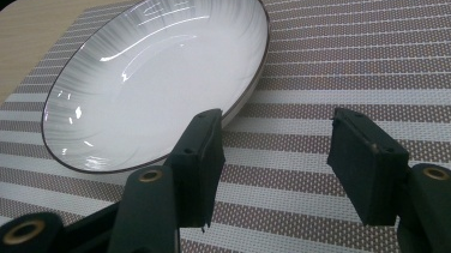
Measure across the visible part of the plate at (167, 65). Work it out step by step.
True size ~ 17.3 cm
Edges: (44, 136), (267, 18)
Apparent size = sqrt((267 - 44)**2 + (136 - 18)**2) = 252 px
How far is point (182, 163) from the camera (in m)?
0.072
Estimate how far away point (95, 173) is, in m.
0.144
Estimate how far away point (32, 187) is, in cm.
19.8
